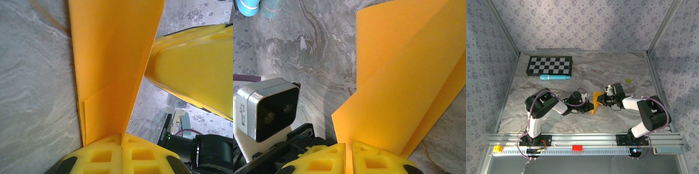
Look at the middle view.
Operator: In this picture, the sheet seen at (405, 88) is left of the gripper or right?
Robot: Right
